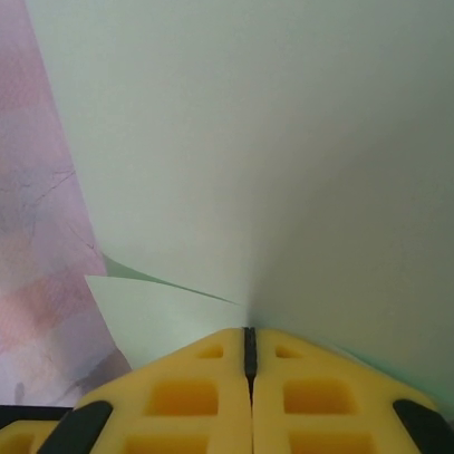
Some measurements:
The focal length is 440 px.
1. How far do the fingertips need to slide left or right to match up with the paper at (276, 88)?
4 millimetres to the right
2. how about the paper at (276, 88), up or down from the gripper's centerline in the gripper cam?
Up
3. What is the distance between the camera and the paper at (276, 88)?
About 70 millimetres
